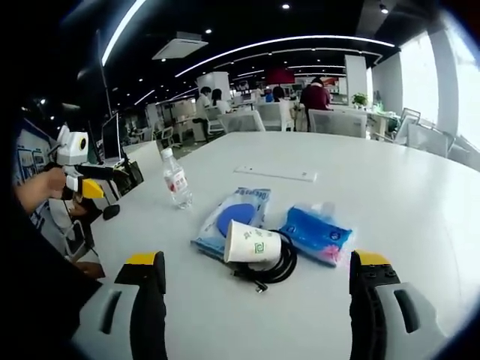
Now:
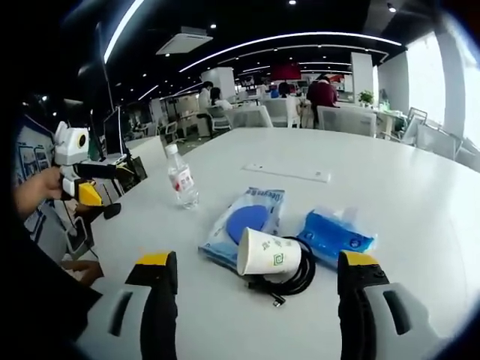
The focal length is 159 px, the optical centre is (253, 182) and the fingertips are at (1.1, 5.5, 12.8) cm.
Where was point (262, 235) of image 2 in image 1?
[245, 226]
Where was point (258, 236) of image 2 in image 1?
[241, 227]
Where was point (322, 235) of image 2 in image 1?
[302, 228]
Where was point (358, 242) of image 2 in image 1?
[337, 235]
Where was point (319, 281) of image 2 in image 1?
[301, 270]
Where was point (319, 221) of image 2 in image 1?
[299, 215]
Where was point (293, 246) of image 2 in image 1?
[274, 236]
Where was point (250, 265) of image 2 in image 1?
[233, 252]
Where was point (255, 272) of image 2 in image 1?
[238, 260]
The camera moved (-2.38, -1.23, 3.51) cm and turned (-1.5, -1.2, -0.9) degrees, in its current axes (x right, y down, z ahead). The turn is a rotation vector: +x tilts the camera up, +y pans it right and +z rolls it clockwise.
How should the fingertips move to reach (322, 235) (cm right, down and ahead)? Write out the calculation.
In image 1: (302, 228)
Lens distortion: too large to triangulate
Depth ~ 26.1 cm
Right of the camera ~ 12.6 cm
Down from the camera ~ 9.6 cm
Offset = (right, down, depth) - fingertips = (12.6, 9.6, 26.1) - (1.1, 5.5, 12.8) = (11.5, 4.1, 13.3) cm
Between the fingers? no
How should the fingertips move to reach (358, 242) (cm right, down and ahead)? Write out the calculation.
In image 1: (337, 235)
Lens distortion: too large to triangulate
Depth ~ 21.8 cm
Right of the camera ~ 18.3 cm
Down from the camera ~ 10.4 cm
Offset = (right, down, depth) - fingertips = (18.3, 10.4, 21.8) - (1.1, 5.5, 12.8) = (17.2, 4.9, 9.0) cm
Between the fingers? no
